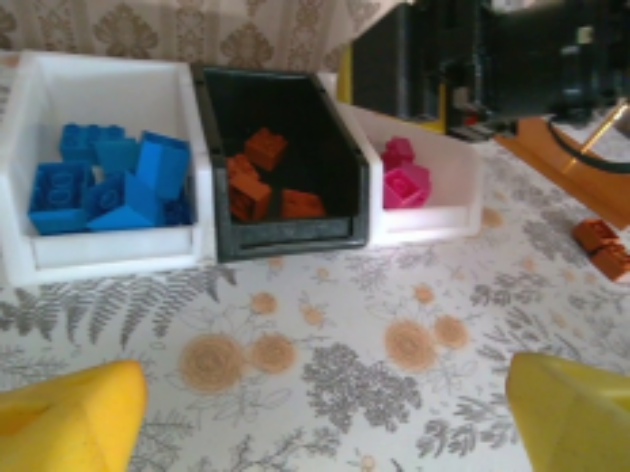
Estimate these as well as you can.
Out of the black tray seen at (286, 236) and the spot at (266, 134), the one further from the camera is the spot at (266, 134).
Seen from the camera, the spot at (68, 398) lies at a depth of 7.2 centimeters.
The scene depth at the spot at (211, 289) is 28.4 centimeters.
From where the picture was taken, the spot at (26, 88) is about 26.2 centimeters away.
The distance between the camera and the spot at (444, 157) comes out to 37.9 centimeters.
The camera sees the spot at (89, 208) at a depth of 24.7 centimeters.
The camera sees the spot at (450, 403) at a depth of 27.2 centimeters.
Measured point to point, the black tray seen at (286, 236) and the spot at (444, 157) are 19.3 centimeters apart.
